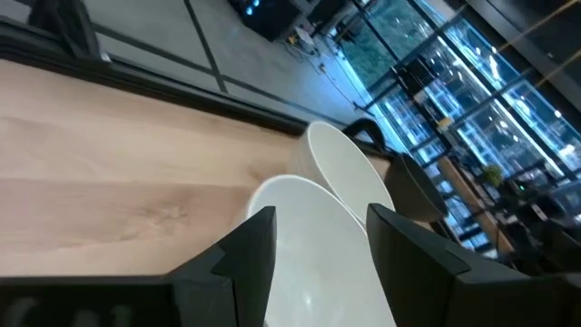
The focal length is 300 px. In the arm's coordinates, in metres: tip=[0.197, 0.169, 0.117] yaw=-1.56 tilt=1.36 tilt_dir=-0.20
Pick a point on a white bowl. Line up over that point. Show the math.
White bowl: at (329, 162)
Where the gripper would land: below the picture
Gap right in the picture ≈ 0.128 m
Gap up in the picture ≈ 0.233 m
Picture right, in the arm's axes = (cos(yaw), sin(yaw)) = (cos(-1.56), sin(-1.56)) = (0.011, -1.000)
Picture up, in the arm's axes = (-sin(yaw), cos(yaw)) = (1.000, 0.011)
Move = gap right × picture right + gap up × picture up = 0.128 × (0.011, -1.000) + 0.233 × (1.000, 0.011) = (0.234, -0.125) m
Target = tip + move = (0.197, 0.169) + (0.234, -0.125) = (0.431, 0.044) m
Distance to move = √(0.234² + (-0.125)²) = 0.265 m
Lined up to begin with (within 0.02 m)? 0.265 ≥ 0.02, so no
